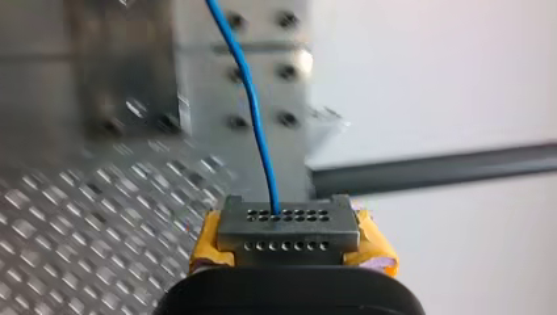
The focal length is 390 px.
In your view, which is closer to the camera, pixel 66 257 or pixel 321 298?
pixel 321 298

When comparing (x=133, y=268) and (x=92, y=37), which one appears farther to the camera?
(x=133, y=268)

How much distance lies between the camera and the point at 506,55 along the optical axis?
0.307 m

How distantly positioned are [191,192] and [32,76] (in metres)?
0.105

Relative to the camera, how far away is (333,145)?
30.0 cm

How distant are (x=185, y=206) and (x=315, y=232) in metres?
0.151

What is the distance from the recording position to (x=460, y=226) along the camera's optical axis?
0.351 meters

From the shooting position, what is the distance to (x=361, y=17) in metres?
0.274

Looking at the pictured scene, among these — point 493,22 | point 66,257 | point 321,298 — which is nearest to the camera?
point 321,298

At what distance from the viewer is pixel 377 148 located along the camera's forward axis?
309mm

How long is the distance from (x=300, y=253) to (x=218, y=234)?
2.5 cm

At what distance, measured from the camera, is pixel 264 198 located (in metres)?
0.259

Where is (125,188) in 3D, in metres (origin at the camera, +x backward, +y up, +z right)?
(-0.238, -0.012, -0.093)

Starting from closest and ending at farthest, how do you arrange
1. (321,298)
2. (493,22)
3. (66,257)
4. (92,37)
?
1. (321,298)
2. (92,37)
3. (66,257)
4. (493,22)

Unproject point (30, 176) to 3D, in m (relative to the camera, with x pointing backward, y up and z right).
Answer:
(-0.225, -0.004, -0.141)

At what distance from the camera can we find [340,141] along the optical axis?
0.300m

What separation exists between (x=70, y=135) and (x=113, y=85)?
0.038 meters

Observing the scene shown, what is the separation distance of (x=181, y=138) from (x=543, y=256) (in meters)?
0.361

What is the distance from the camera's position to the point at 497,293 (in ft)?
1.269

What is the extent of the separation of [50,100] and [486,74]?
30.2 centimetres

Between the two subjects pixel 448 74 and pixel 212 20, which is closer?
pixel 212 20

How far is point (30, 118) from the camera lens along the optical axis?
0.709 feet

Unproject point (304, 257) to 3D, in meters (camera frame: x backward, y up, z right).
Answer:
(-0.119, -0.027, 0.007)
